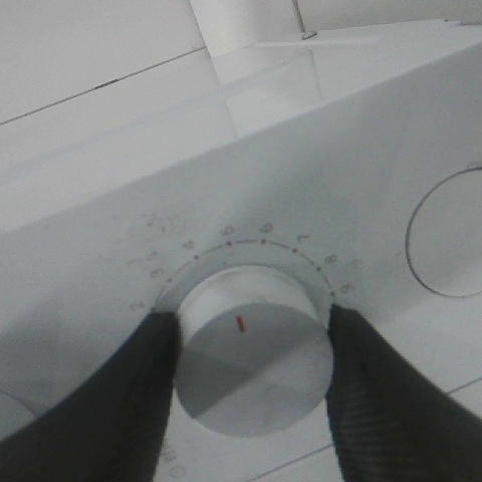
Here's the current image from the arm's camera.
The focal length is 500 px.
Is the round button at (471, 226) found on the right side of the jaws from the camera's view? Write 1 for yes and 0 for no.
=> 1
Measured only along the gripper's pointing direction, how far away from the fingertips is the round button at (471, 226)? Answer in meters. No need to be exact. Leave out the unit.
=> 0.02
